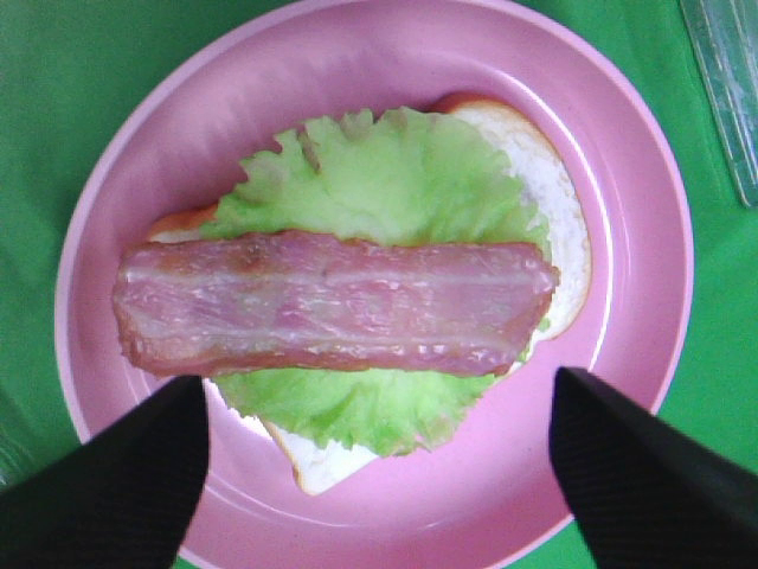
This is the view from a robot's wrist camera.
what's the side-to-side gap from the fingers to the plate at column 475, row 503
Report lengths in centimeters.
Right 4 cm.

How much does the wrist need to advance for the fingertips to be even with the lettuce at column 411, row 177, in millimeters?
77 mm.

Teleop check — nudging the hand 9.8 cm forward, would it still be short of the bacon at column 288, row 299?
No.

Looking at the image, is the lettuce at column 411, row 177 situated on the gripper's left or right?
Right.

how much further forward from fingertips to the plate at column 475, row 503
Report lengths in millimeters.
82 mm.

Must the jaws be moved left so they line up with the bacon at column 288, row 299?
Yes.

